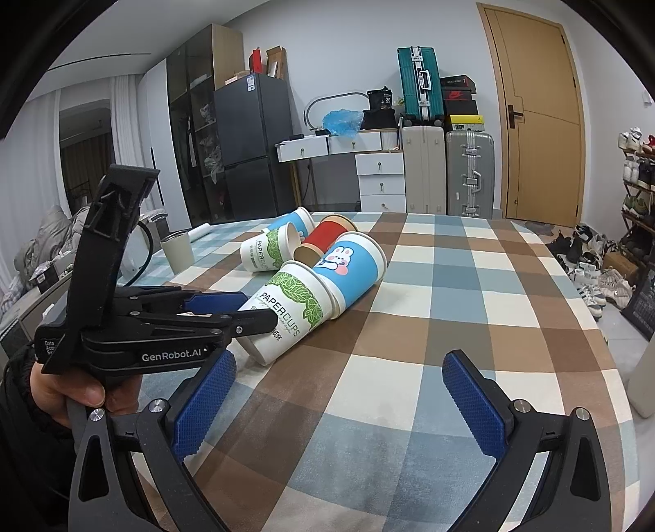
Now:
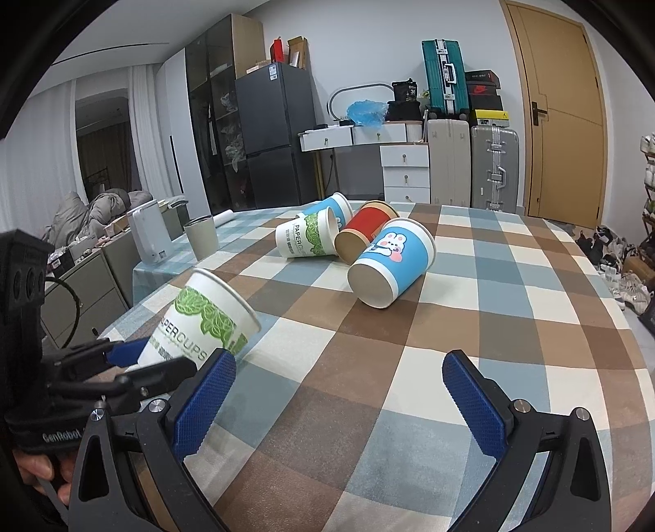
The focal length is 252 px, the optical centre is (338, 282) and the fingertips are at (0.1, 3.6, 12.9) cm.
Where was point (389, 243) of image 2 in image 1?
[336, 257]
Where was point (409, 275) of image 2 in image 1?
[357, 286]
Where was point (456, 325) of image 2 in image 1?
[405, 333]
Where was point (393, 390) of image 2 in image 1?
[336, 395]
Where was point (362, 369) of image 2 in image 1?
[309, 377]
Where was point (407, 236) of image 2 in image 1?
[354, 249]
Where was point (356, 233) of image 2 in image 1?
[312, 247]
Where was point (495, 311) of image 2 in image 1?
[446, 318]
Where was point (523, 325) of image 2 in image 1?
[475, 330]
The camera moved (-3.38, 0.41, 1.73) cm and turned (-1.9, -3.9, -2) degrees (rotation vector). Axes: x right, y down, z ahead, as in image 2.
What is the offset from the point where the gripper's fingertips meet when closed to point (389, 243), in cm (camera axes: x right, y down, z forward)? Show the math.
In image 1: (336, 257)
Lens distortion: small
Without the rotation = (336, 257) rotated by (1.9, 3.9, 2) degrees = (354, 249)
Disparity in x = 354 − 389 = -35 px
Pixels from centre = 354 − 338 = 16 px
Depth = (focal length × move right − pixels from centre × move ahead) / disparity = (252 × (-3.38) − 16 × 1.73) / (-35) = (-851.76 − 27.68) / (-35) = -879.44 / (-35) = 25.1 cm
Right of the camera = (x − centre x) × depth / focal length = (389 − 338) × 25.1 / 252 = 5.1 cm
Down from the camera = (y − centre y) × depth / focal length = (243 − 282) × 25.1 / 252 = -3.9 cm
From the fingertips = (right, down, depth) − fingertips = (5.1, -3.9, 25.1) − (0.1, 3.6, 12.9) = (5.0, -7.5, 12.2) cm
Is that point where the fingertips would close? no
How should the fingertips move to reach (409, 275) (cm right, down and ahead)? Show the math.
In image 1: (357, 286)
Lens distortion: small
Without the rotation = (357, 286) rotated by (1.9, 3.9, 2) degrees = (374, 279)
Disparity in x = 374 − 409 = -35 px
Pixels from centre = 374 − 338 = 36 px
Depth = (focal length × move right − pixels from centre × move ahead) / disparity = (252 × (-3.38) − 36 × 1.73) / (-35) = (-851.76 − 62.28) / (-35) = -914.04 / (-35) = 26.1 cm
Right of the camera ≈ 7.6 cm
Down from the camera ≈ -0.8 cm
From the fingertips = (right, down, depth) − fingertips = (7.6, -0.8, 26.1) − (0.1, 3.6, 12.9) = (7.5, -4.4, 13.2) cm
Is that point where the fingertips would close? no
